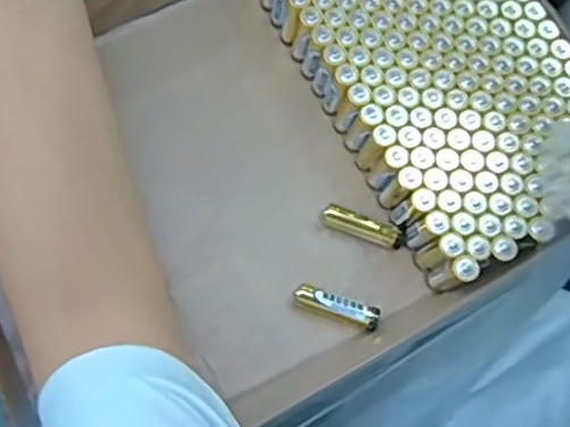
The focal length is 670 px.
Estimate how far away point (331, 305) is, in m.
0.383
